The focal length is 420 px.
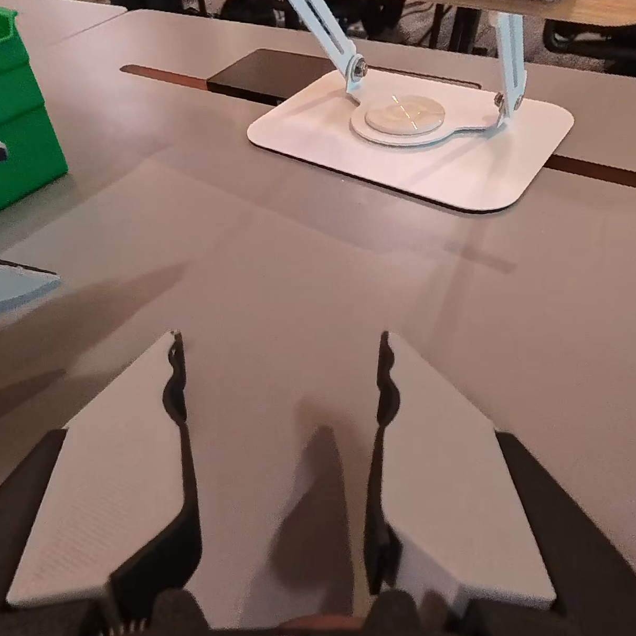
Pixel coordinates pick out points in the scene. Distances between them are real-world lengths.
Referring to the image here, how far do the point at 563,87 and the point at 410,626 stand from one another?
0.48 metres

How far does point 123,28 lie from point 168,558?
726mm

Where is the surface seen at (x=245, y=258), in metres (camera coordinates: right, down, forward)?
(-0.048, -0.035, 0.274)

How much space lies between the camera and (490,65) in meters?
0.46

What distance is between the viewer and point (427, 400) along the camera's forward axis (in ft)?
0.33

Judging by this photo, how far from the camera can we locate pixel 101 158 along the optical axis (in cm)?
36.9

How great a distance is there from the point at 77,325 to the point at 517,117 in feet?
1.20

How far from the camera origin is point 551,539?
0.07 m

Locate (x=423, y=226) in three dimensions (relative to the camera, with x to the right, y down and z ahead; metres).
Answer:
(0.067, -0.056, 0.292)

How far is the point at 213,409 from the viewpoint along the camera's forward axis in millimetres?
197

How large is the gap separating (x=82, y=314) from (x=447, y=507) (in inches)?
9.36

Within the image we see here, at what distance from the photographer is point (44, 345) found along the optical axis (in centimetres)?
22.6

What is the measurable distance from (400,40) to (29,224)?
2.76 metres

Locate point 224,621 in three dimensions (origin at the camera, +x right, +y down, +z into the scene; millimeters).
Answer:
(-33, 109, 135)

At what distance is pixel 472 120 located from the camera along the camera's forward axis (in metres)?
0.37

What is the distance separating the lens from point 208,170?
0.35 meters

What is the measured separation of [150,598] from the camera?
0.06 m
